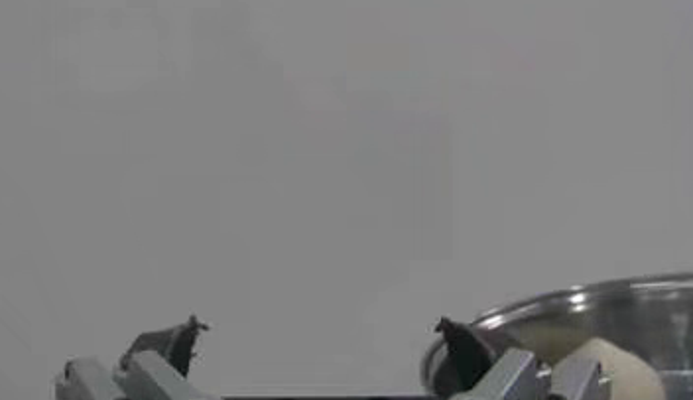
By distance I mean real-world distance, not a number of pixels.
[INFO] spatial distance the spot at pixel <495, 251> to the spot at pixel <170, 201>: 34.2 cm
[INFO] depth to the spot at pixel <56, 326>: 64.9 cm
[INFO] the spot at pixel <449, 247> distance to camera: 69.2 cm
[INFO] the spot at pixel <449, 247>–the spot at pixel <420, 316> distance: 7.9 cm
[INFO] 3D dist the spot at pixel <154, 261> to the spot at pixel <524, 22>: 44.9 cm
